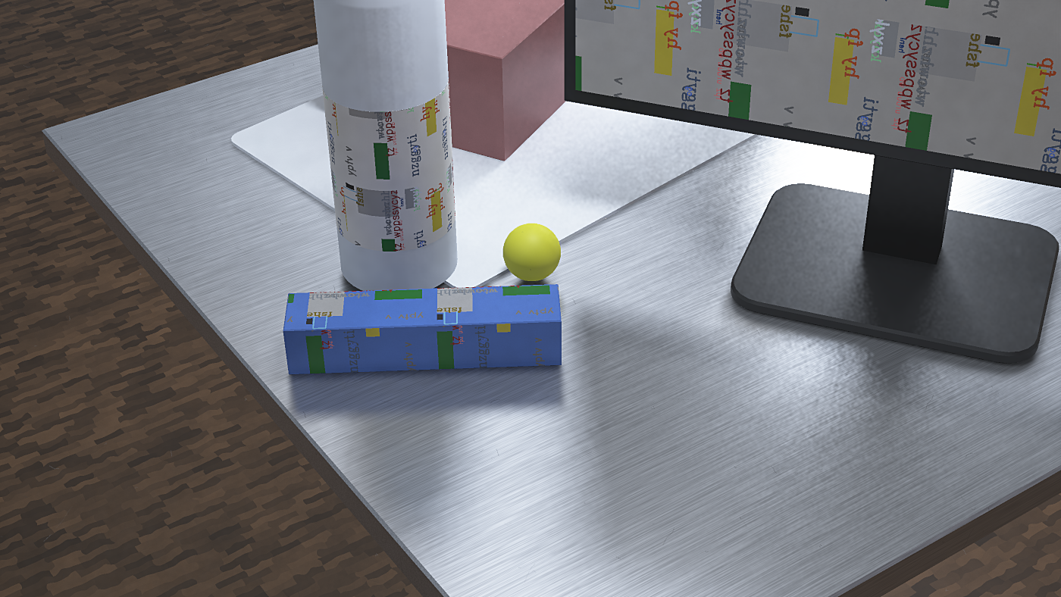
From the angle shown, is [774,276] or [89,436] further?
[89,436]

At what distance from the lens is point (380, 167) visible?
3.730ft

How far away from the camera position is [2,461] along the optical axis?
7.210 feet

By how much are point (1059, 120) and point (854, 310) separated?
0.624 feet

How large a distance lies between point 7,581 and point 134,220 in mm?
897

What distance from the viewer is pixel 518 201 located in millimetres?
1303

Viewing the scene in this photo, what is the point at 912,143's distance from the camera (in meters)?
1.152

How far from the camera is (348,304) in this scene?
1135 mm

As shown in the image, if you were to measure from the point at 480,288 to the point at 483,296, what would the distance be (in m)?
0.010

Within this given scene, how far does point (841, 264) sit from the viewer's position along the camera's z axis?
1.215 metres

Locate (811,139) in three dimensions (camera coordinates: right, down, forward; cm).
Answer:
(20.2, -11.5, 118.0)

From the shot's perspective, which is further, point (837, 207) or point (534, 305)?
point (837, 207)

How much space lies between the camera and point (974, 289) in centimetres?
118.8

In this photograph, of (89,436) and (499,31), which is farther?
(89,436)

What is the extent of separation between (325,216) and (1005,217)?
0.531m

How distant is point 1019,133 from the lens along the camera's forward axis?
111.8 cm

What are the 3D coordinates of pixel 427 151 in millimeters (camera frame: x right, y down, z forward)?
(-71, -102, 1142)
